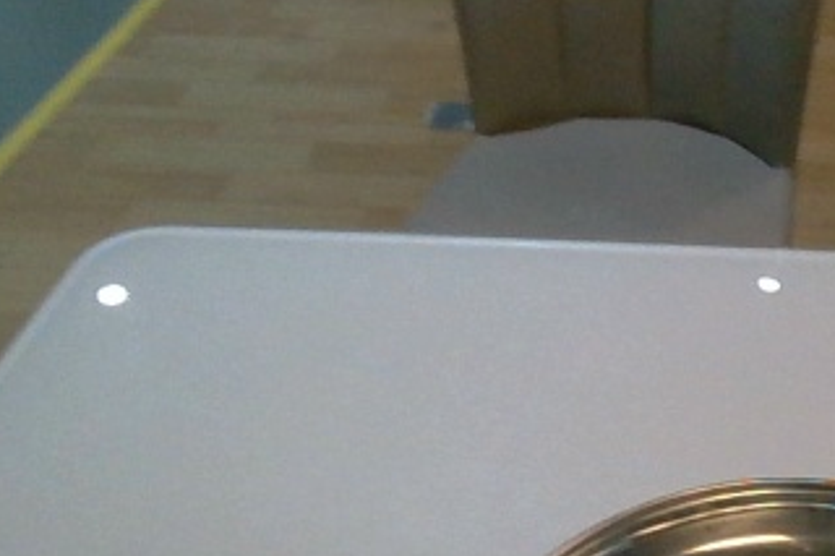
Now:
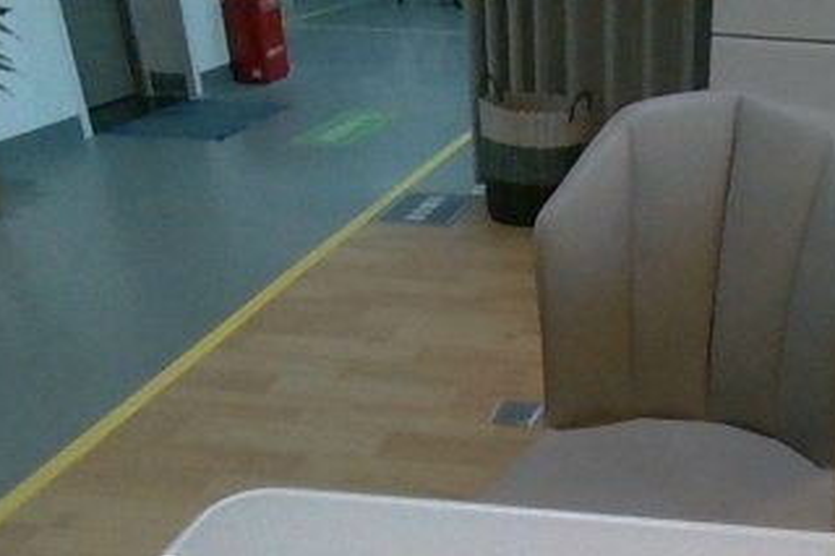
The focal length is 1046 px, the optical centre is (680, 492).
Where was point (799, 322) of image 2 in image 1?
out of view
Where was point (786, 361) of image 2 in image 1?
[733, 45]
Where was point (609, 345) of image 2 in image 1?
[537, 35]
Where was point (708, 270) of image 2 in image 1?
out of view
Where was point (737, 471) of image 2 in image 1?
[684, 173]
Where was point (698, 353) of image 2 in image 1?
[636, 40]
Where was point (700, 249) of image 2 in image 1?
out of view
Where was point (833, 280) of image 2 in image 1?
out of view
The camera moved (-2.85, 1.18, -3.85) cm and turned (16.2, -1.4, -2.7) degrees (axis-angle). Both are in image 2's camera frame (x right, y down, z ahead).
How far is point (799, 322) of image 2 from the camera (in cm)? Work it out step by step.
Match in image 1: out of view, so can't triangulate
Depth ≈ 143.4 cm
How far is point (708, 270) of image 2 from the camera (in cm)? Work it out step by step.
Match in image 1: out of view, so can't triangulate
Depth ≈ 149.3 cm
